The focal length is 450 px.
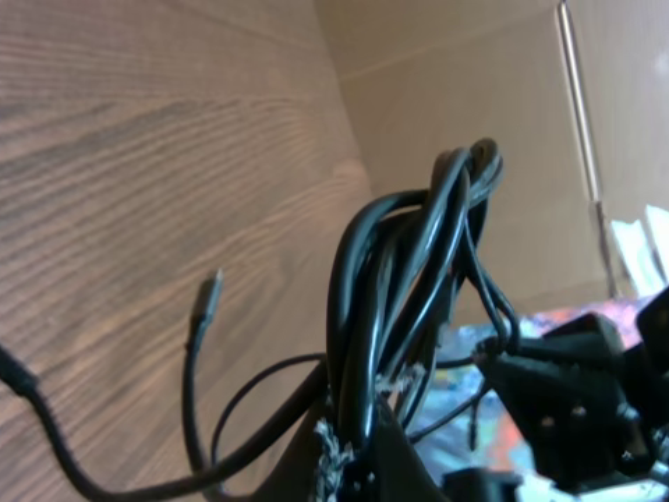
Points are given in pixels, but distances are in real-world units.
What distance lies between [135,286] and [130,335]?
0.031 meters

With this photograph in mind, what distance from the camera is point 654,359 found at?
0.236m

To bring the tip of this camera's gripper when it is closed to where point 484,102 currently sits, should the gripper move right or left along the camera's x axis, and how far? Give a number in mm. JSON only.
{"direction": "right", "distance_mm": 291}

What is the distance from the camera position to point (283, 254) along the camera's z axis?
496 mm

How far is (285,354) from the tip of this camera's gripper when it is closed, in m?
0.357

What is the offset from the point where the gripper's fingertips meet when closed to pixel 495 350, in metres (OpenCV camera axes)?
(0.086, 0.022, 0.153)

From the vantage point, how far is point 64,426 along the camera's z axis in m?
0.222

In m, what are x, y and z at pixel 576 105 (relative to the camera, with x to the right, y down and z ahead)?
(0.464, -0.280, 0.839)

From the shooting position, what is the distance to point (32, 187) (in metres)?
0.236

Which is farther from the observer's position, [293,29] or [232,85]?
[293,29]

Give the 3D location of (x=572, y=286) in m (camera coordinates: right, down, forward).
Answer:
(0.518, 0.077, 0.956)

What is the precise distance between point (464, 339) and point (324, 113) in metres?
0.608

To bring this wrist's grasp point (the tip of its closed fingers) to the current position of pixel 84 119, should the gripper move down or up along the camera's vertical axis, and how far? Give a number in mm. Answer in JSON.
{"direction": "up", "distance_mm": 113}

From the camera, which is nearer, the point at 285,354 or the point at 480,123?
the point at 285,354

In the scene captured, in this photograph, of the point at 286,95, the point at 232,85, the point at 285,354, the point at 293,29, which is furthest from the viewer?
the point at 293,29

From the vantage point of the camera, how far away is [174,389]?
0.295 metres

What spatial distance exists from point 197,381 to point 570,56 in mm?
860

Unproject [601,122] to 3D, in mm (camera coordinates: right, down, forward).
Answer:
(514, -249, 840)

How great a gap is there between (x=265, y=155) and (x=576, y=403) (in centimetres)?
39.0

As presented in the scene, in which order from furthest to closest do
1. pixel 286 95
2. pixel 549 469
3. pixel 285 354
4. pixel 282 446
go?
pixel 286 95
pixel 285 354
pixel 282 446
pixel 549 469

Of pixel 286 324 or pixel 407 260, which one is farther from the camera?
pixel 286 324

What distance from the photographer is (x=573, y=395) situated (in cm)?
24.3

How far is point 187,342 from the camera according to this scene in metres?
0.317

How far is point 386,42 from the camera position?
2.902ft

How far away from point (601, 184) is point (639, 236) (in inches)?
5.47

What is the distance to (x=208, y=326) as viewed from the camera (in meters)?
0.343

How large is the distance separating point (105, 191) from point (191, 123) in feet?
0.424
